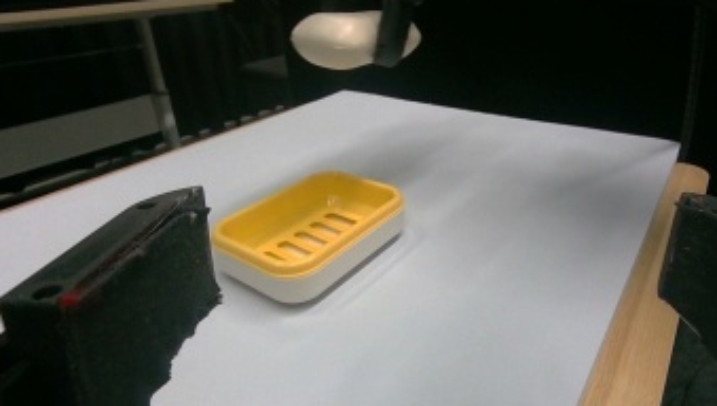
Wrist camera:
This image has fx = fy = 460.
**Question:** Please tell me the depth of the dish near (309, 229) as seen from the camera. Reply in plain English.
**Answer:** The range from the camera to the dish near (309, 229) is 0.376 m.

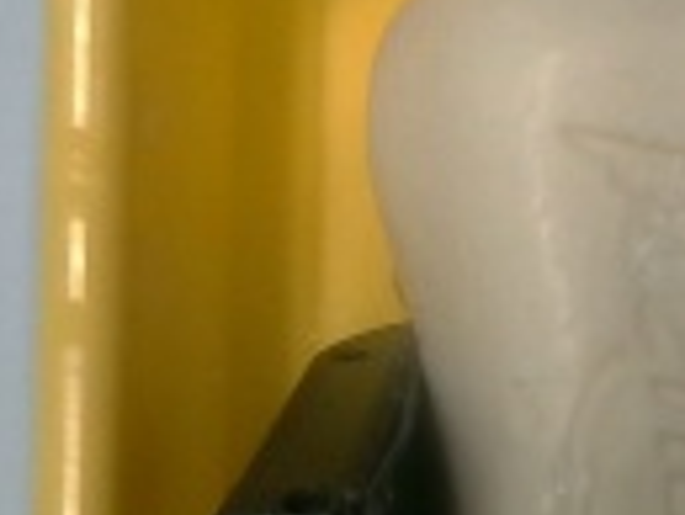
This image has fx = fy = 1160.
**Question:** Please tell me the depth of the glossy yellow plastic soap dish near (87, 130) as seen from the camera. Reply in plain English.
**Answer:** The range from the camera to the glossy yellow plastic soap dish near (87, 130) is 0.100 m.

